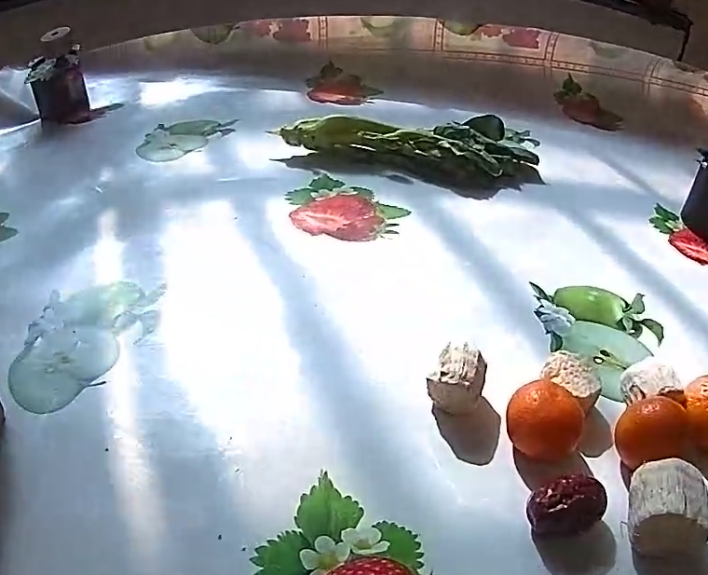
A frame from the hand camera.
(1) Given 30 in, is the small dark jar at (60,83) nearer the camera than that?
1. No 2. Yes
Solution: 2
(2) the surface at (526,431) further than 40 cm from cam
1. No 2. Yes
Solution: 1
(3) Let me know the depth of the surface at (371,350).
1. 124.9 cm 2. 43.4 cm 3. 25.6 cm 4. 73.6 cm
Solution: 3
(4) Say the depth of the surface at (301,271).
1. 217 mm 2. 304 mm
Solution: 2
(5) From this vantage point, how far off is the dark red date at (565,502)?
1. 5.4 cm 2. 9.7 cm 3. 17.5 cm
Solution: 3
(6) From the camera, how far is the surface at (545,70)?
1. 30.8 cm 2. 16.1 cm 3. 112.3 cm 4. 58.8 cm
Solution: 4
